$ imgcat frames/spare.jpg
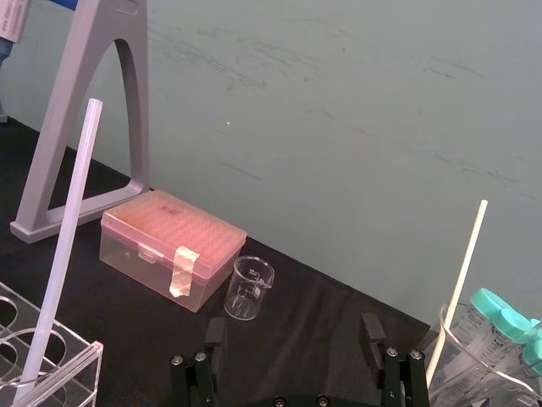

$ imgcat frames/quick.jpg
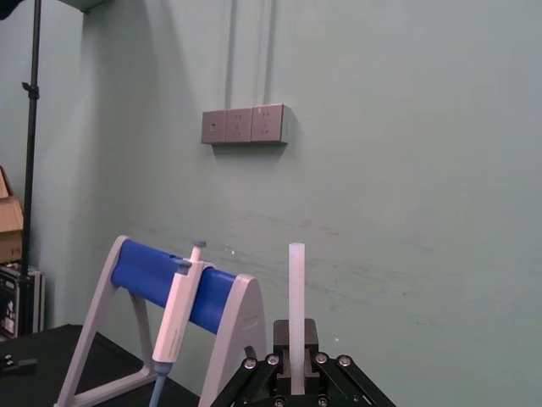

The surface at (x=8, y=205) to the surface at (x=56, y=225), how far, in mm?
264 mm
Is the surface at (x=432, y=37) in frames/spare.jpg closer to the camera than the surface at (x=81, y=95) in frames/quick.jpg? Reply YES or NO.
YES
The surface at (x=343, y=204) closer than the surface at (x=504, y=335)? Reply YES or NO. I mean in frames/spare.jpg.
NO
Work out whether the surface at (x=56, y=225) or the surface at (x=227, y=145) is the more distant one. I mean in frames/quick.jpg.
the surface at (x=56, y=225)
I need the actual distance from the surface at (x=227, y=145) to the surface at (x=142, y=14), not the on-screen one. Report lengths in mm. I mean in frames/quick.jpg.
634 mm
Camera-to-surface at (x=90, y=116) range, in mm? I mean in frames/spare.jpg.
173 mm
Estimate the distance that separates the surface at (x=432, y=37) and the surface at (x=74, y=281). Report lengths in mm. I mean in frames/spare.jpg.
610 mm
